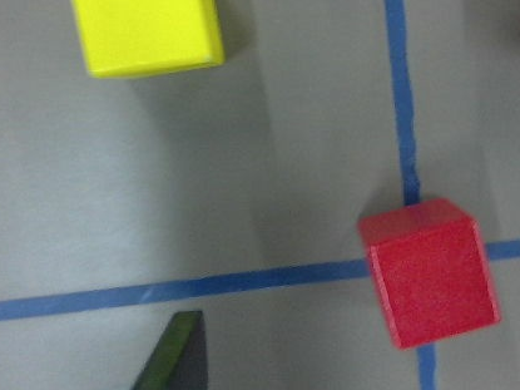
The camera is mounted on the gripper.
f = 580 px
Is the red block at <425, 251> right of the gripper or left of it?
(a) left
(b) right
(b) right
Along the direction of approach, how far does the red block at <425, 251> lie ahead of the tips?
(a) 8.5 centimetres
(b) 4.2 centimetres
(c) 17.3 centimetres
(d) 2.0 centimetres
(a) 8.5 centimetres
